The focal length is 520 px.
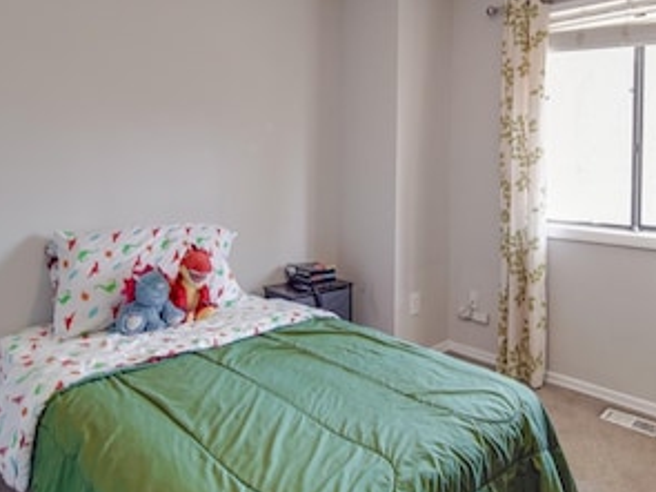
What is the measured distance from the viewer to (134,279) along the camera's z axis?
2504 mm

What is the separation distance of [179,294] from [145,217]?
1.69 ft

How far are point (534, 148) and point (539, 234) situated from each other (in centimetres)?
50

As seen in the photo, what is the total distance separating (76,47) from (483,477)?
2401 millimetres

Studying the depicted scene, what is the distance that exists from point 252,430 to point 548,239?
78.0 inches

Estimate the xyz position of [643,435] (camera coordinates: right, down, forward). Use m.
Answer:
(1.51, 0.90, 2.31)

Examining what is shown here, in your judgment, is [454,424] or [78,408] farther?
[78,408]

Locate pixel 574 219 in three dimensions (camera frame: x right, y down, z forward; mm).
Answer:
(1471, -152, 2801)

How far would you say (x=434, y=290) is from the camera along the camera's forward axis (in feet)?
11.1

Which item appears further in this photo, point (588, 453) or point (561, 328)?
point (561, 328)

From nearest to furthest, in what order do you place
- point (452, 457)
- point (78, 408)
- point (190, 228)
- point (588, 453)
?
1. point (452, 457)
2. point (78, 408)
3. point (588, 453)
4. point (190, 228)

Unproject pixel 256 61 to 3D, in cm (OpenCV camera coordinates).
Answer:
(-36, -106, 299)

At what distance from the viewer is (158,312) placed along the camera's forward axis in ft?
8.00

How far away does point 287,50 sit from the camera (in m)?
3.08

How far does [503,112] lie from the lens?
2804mm

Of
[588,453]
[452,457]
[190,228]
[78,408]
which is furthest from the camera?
[190,228]

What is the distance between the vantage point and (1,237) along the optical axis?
2502 mm

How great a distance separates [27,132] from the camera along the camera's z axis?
249 centimetres

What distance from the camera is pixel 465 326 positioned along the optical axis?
11.1 ft

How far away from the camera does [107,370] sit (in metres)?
2.06

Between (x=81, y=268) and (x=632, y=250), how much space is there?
2539 mm

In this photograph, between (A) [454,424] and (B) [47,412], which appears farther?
(B) [47,412]

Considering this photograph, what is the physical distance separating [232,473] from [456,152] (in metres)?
2.41
